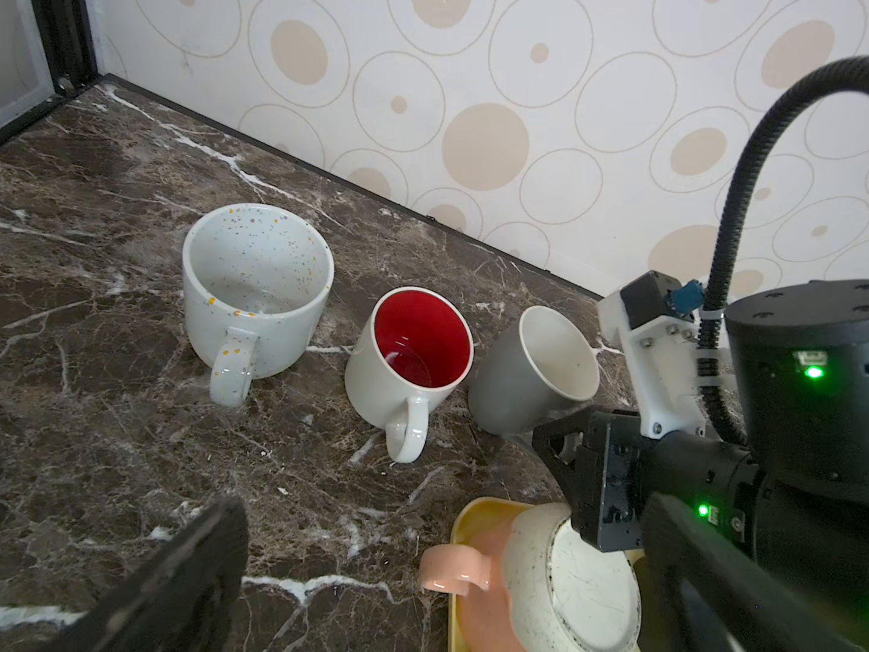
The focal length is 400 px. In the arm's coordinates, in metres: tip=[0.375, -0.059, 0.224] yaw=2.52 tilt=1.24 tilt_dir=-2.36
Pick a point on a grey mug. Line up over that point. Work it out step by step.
Grey mug: at (523, 384)
Going straight down, the gripper lands at: (286, 623)
Error right in the image ≈ 0.129 m
Error up in the image ≈ 0.136 m
Image right, in the arm's axes = (cos(yaw), sin(yaw)) = (cos(2.52), sin(2.52)) = (-0.813, 0.582)
Image up, in the arm's axes = (-sin(yaw), cos(yaw)) = (-0.582, -0.813)
Move = error right × image right + error up × image up = 0.129 × (-0.813, 0.582) + 0.136 × (-0.582, -0.813) = (-0.184, -0.035) m
New position = tip + move = (0.375, -0.059) + (-0.184, -0.035) = (0.191, -0.094) m
Distance to move = √((-0.184)² + (-0.035)²) = 0.187 m
Lined up already (within 0.02 m)? 0.187 ≥ 0.02, so no
